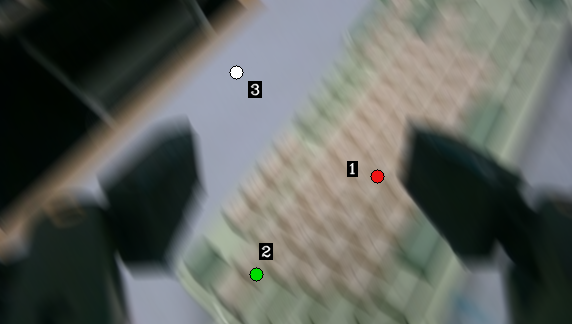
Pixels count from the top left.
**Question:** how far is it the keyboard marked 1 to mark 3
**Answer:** About 25.1 centimetres

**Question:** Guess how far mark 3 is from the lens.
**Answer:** About 36.5 centimetres

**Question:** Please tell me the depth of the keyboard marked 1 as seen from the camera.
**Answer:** About 17.8 centimetres

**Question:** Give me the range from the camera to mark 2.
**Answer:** About 16.7 centimetres

